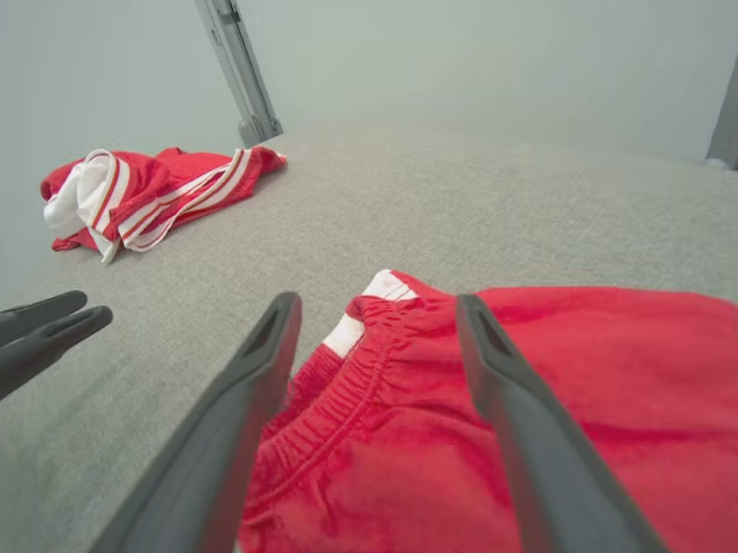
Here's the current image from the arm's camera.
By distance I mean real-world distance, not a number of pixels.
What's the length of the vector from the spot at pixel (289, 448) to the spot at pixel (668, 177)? 30 cm
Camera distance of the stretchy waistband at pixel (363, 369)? 15 cm
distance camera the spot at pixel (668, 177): 27 cm
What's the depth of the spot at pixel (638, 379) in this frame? 12 cm
